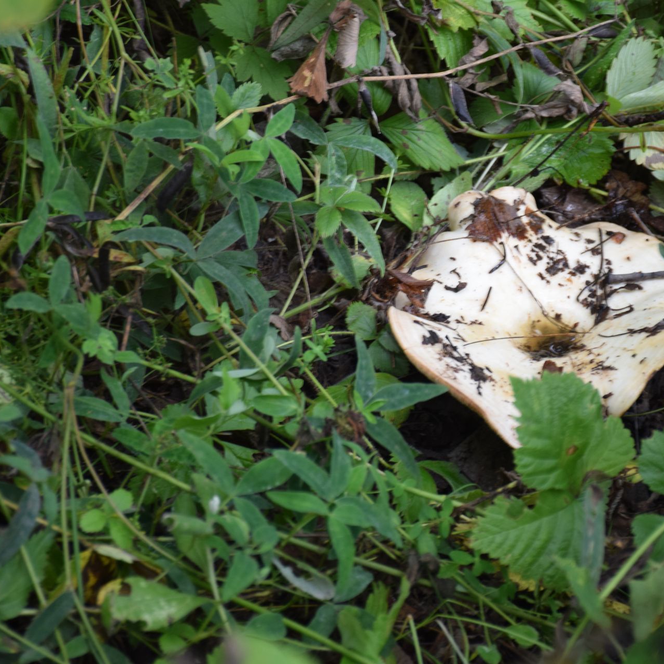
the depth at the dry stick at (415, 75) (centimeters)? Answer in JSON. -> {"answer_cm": 40.1}
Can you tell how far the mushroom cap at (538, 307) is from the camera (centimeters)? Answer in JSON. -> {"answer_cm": 37.7}
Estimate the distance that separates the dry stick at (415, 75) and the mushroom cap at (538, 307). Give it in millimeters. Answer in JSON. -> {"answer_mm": 122}
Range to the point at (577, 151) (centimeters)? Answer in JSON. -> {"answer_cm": 42.5}
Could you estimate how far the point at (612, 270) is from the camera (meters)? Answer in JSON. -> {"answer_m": 0.380}
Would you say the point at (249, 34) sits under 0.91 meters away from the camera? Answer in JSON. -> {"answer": true}
